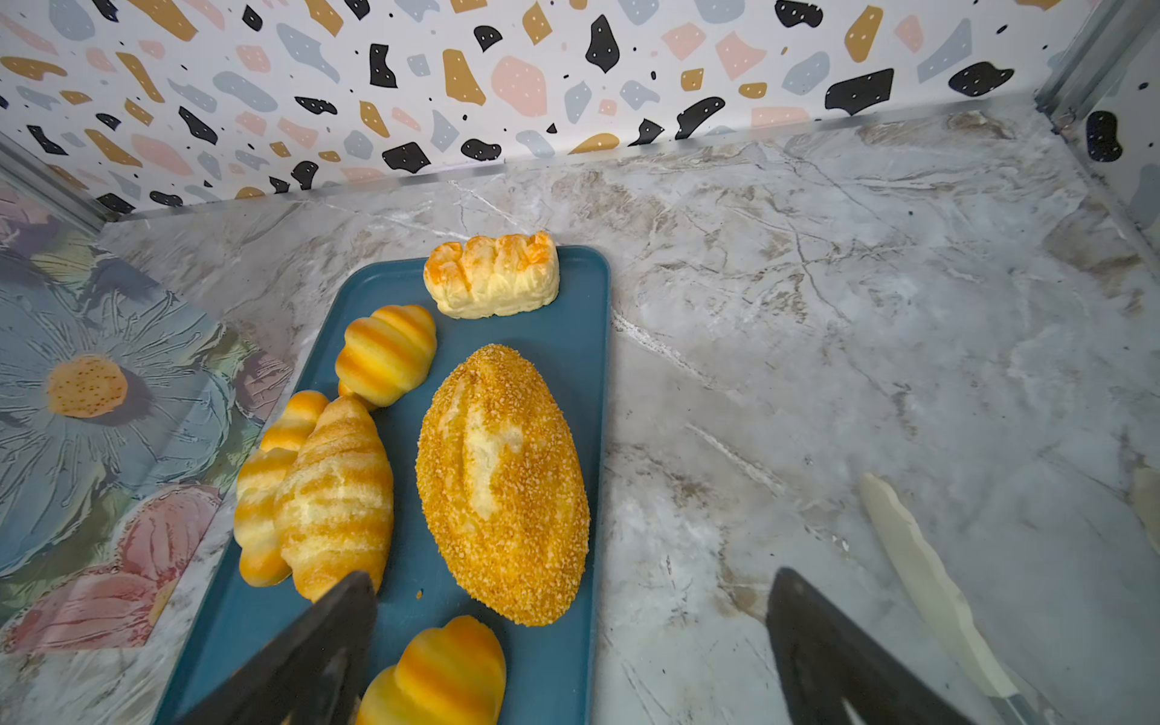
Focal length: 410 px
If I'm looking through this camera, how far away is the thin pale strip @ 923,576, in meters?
The depth is 0.194 m.
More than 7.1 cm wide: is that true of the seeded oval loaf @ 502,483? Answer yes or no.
yes
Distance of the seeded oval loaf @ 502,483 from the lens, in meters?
0.224 m or so.
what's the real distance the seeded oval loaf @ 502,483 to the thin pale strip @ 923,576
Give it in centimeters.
Around 21.2 cm.
